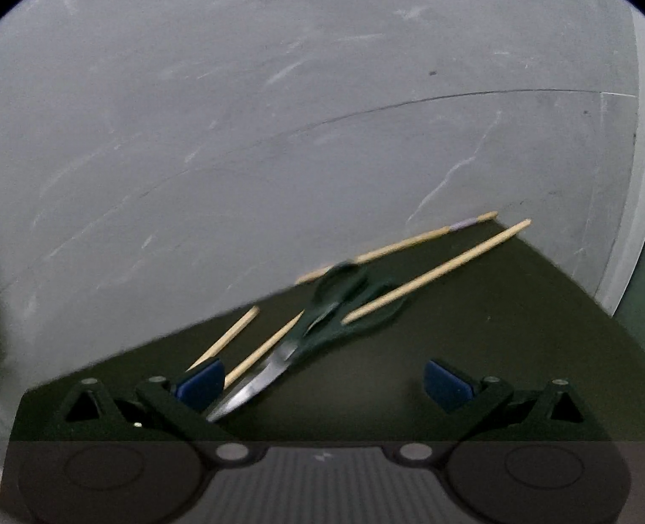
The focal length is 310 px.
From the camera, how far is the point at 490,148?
10.9 inches

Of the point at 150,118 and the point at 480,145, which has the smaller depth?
the point at 150,118

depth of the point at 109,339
10.9 inches

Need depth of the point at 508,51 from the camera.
8.7 inches

